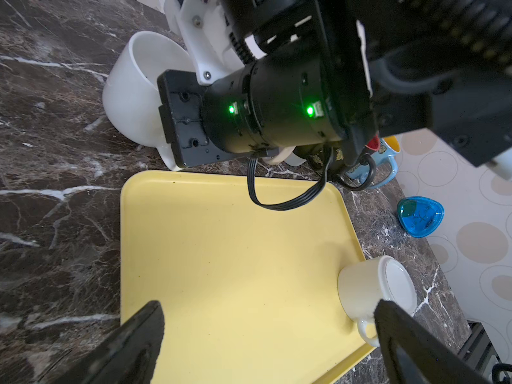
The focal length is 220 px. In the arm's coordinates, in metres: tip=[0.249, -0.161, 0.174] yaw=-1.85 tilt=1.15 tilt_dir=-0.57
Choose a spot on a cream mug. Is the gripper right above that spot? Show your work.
Cream mug: pixel (370, 289)
Going straight down, the gripper lands at: (177, 336)
Gap right in the picture ≈ 0.233 m
Gap up in the picture ≈ 0.052 m
Picture right, in the arm's axes = (cos(yaw), sin(yaw)) = (cos(-1.85), sin(-1.85)) = (-0.276, -0.961)
Picture up, in the arm's axes = (-sin(yaw), cos(yaw)) = (0.961, -0.276)
Move = gap right × picture right + gap up × picture up = 0.233 × (-0.276, -0.961) + 0.052 × (0.961, -0.276) = (-0.014, -0.238) m
Goal = tip + move = (0.249, -0.161) + (-0.014, -0.238) = (0.235, -0.399) m
Length of the move = √((-0.014)² + (-0.238)²) = 0.238 m
Lined up (within 0.02 m)? 0.238 ≥ 0.02, so no
